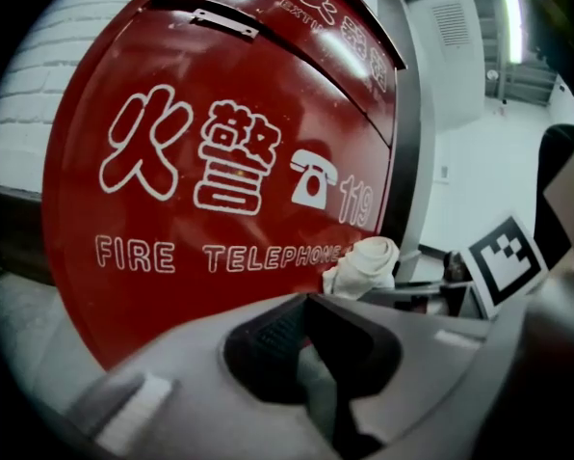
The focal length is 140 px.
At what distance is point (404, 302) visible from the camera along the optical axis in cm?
10.6

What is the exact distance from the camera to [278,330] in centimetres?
7.6

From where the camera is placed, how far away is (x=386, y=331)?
0.051 metres

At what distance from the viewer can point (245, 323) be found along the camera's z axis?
68mm

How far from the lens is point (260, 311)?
0.268 ft

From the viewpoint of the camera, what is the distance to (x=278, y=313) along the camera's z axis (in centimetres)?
8.0

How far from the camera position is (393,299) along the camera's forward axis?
0.115m

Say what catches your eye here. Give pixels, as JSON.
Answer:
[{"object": "red fire extinguisher box", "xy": [227, 152]}]

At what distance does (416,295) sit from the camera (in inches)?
3.81

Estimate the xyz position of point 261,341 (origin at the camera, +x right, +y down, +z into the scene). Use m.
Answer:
(-0.013, 0.054, 0.062)
